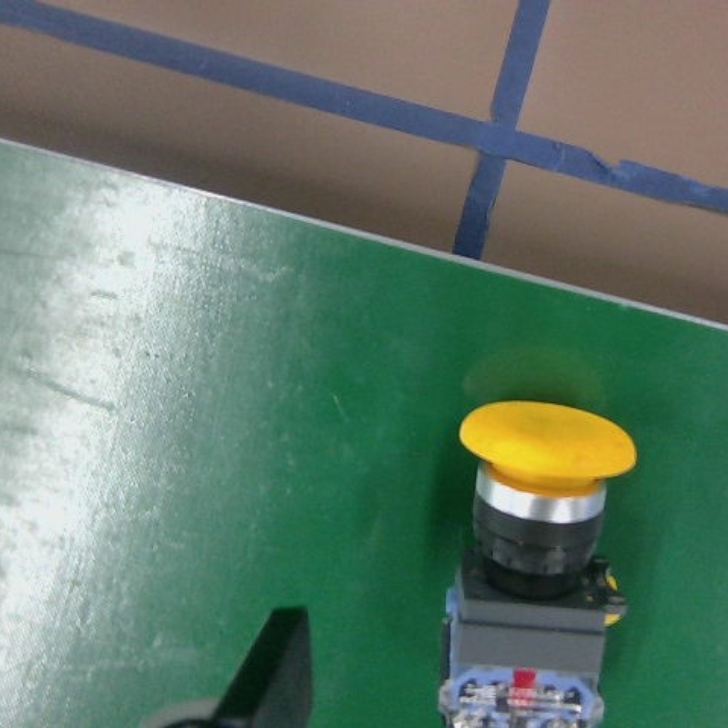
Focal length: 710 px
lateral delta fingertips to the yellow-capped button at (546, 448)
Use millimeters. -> right: 6 millimeters
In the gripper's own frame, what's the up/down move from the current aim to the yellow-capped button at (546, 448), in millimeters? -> up: 40 millimeters
